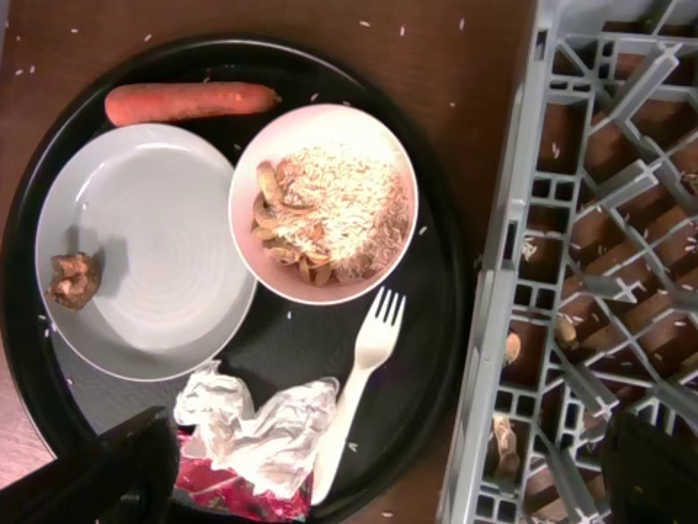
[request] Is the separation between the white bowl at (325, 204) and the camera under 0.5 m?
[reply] yes
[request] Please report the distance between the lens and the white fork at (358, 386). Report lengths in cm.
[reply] approximately 31.4 cm
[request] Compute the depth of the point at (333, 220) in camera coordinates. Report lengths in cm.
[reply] approximately 30.6 cm
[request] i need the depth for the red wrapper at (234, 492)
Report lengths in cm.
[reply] approximately 33.7 cm
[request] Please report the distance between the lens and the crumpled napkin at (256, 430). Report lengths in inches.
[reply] approximately 13.1 in
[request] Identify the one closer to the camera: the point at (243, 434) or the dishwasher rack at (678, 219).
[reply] the dishwasher rack at (678, 219)
